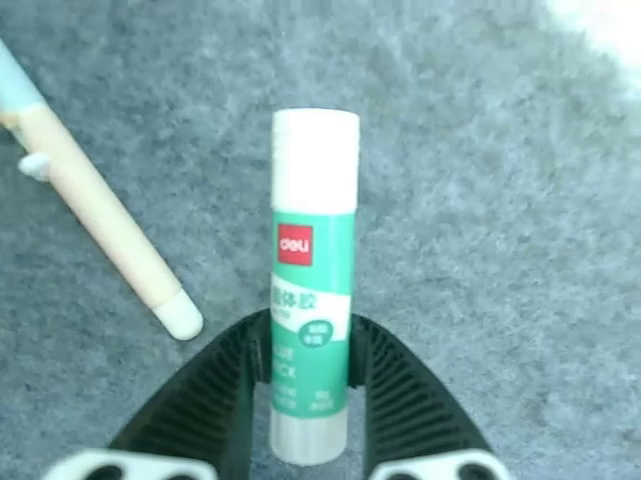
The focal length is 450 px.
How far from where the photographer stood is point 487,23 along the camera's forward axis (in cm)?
12.2

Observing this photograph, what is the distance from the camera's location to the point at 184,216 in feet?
0.47

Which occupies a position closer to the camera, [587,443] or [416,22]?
[416,22]

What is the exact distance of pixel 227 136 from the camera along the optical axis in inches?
5.30

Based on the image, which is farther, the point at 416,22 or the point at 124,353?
the point at 124,353

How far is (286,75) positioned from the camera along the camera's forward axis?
5.05 inches

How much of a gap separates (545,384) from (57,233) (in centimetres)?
17.3

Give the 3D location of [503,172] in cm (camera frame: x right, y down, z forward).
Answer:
(5.1, -2.0, 13.6)

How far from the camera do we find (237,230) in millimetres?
144

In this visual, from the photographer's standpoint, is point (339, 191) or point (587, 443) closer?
point (339, 191)

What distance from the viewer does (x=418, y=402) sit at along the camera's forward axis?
0.09 metres

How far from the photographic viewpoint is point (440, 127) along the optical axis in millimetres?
131

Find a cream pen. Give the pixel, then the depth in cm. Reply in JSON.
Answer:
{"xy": [95, 214], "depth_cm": 12.7}

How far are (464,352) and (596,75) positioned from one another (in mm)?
95

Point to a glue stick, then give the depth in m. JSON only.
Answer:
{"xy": [312, 260], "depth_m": 0.106}

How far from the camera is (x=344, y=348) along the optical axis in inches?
4.54

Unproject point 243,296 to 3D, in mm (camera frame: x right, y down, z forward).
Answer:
(-30, 19, 152)

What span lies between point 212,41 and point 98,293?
0.295 ft

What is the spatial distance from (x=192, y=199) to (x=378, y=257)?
0.201 feet
